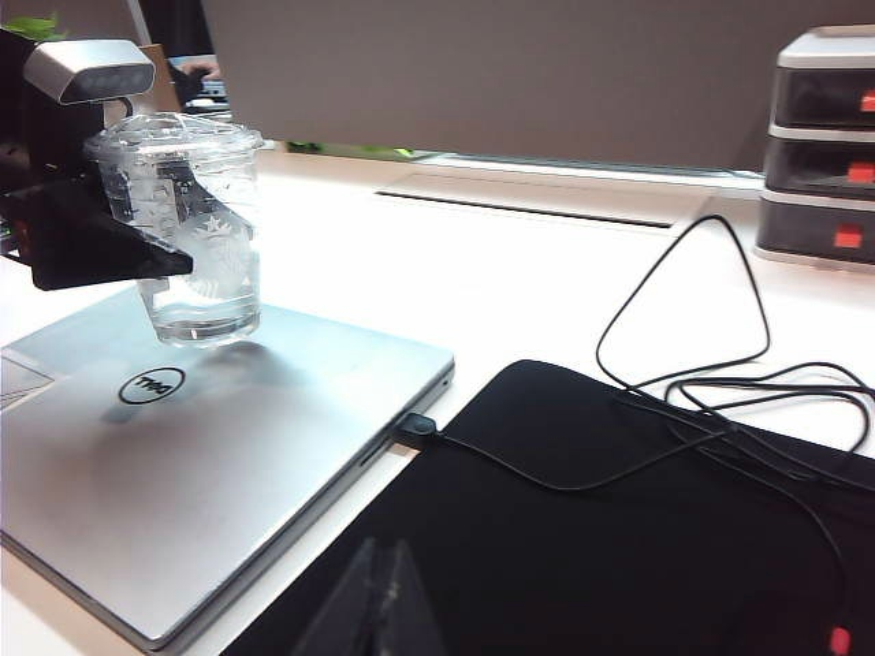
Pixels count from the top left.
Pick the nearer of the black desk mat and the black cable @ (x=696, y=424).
black desk mat
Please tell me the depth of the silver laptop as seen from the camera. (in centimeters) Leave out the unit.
32
